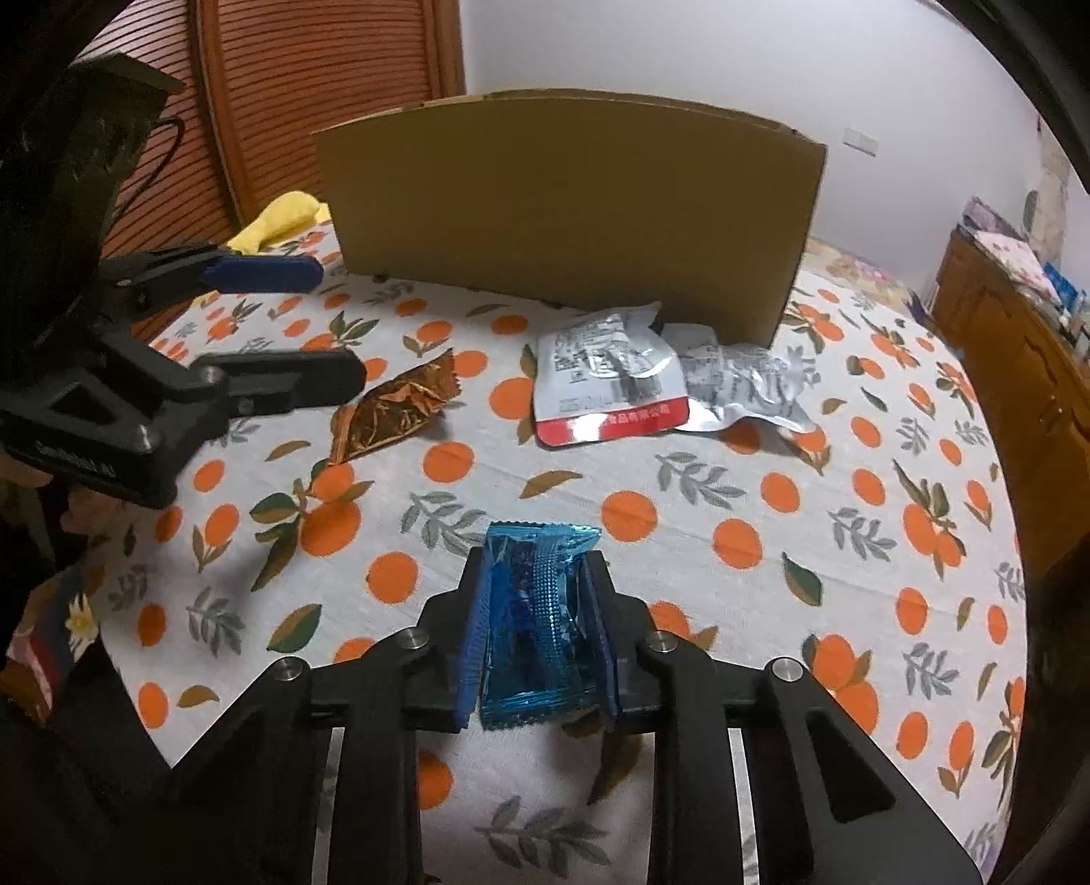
Prompt: With respect to the camera, is the glossy blue pillow-shaped snack packet moved farther or closer when it's brought to the flat silver pouch?
Response: farther

Prompt: Seen from the wrist camera, is moving the crinkled copper-foil candy wrapper toward the flat silver pouch a move to the right or to the left?
Response: right

Prompt: Along the camera's depth axis, is the glossy blue pillow-shaped snack packet closer or farther than the crinkled copper-foil candy wrapper?
Response: closer

Prompt: Which horizontal direction in the frame leads the crinkled copper-foil candy wrapper to the plain corrugated cardboard box located at (571, 210)?
Response: right

Prompt: So to get the plain corrugated cardboard box located at (571, 210) to the glossy blue pillow-shaped snack packet, are we moving it closer to the camera or farther from the camera?
Response: closer

Prompt: Direction in the image for moving the glossy blue pillow-shaped snack packet to the crinkled copper-foil candy wrapper? Answer up or down.
Response: up

Prompt: As seen in the frame, should the plain corrugated cardboard box located at (571, 210) be carried up or down to reach the glossy blue pillow-shaped snack packet?
Response: down

Prompt: To place the plain corrugated cardboard box located at (571, 210) at the flat silver pouch, would a person move it down or up in the picture?
Response: down

